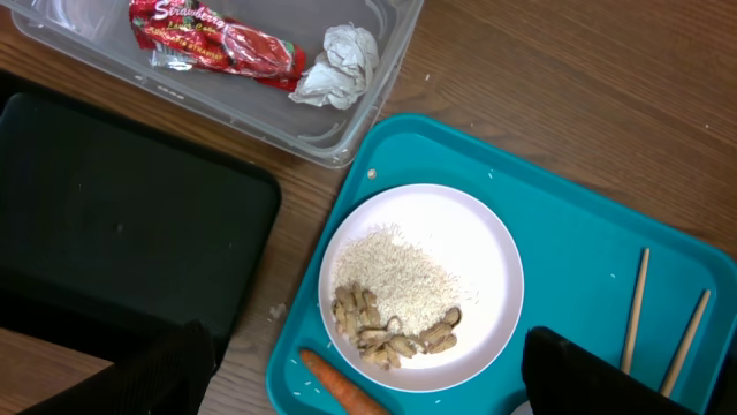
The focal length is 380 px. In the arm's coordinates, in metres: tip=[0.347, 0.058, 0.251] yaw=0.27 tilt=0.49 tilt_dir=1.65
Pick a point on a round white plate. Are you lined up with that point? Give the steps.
Round white plate: pixel (446, 223)
Spot straight below the gripper: (340, 253)
Gap right in the image ≈ 0.099 m
Gap up in the image ≈ 0.029 m
Image right, in the arm's axes = (cos(yaw), sin(yaw)) = (cos(0.27), sin(0.27)) = (0.964, 0.267)
Image up, in the arm's axes = (-sin(yaw), cos(yaw)) = (-0.267, 0.964)
Move = gap right * image right + gap up * image up = 0.099 * (0.964, 0.267) + 0.029 * (-0.267, 0.964) = (0.088, 0.054) m
New position = tip + move = (0.347, 0.058) + (0.088, 0.054) = (0.435, 0.112) m
Distance to move = sqrt(0.088^2 + 0.054^2) = 0.103 m
Lined up (within 0.02 m)? 0.103 >= 0.02, so no
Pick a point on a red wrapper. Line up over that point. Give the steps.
Red wrapper: pixel (196, 39)
Spot straight below the gripper: (340, 253)
Gap right in the image ≈ -0.121 m
Gap up in the image ≈ 0.177 m
Image right, in the arm's axes = (cos(yaw), sin(yaw)) = (cos(0.27), sin(0.27)) = (0.964, 0.267)
Image up, in the arm's axes = (-sin(yaw), cos(yaw)) = (-0.267, 0.964)
Move = gap right * image right + gap up * image up = -0.121 * (0.964, 0.267) + 0.177 * (-0.267, 0.964) = (-0.164, 0.138) m
New position = tip + move = (0.347, 0.058) + (-0.164, 0.138) = (0.183, 0.196) m
Distance to move = sqrt((-0.164)^2 + 0.138^2) = 0.214 m
Lined up before moving (within 0.02 m)? 0.214 >= 0.02, so no
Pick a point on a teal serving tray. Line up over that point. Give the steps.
Teal serving tray: pixel (582, 236)
Spot straight below the gripper: (340, 253)
Gap right in the image ≈ 0.239 m
Gap up in the image ≈ 0.017 m
Image right, in the arm's axes = (cos(yaw), sin(yaw)) = (cos(0.27), sin(0.27)) = (0.964, 0.267)
Image up, in the arm's axes = (-sin(yaw), cos(yaw)) = (-0.267, 0.964)
Move = gap right * image right + gap up * image up = 0.239 * (0.964, 0.267) + 0.017 * (-0.267, 0.964) = (0.226, 0.080) m
New position = tip + move = (0.347, 0.058) + (0.226, 0.080) = (0.573, 0.138) m
Distance to move = sqrt(0.226^2 + 0.080^2) = 0.240 m
Lined up before moving (within 0.02 m)? 0.240 >= 0.02, so no
